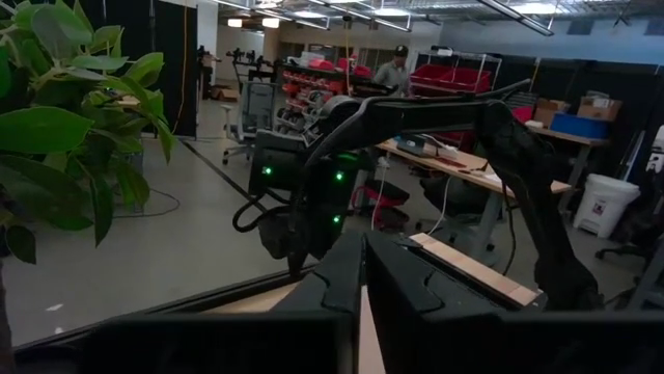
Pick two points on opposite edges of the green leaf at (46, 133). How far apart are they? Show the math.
Physical size: about 2.4 cm
Edge pixels: (46, 107), (46, 153)
Size in pixels = 153 - 107 = 46 px
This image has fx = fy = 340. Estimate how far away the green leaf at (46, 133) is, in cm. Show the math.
Depth = focal length * physical size / size in pixels = 340 * 2.4 / 46 = 17.7 cm
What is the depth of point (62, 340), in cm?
44.3
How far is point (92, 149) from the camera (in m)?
0.224
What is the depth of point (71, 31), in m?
0.210
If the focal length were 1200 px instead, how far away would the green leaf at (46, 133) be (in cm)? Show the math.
Depth = focal length * physical size / size in pixels = 1200 * 2.4 / 46 = 62.6 cm
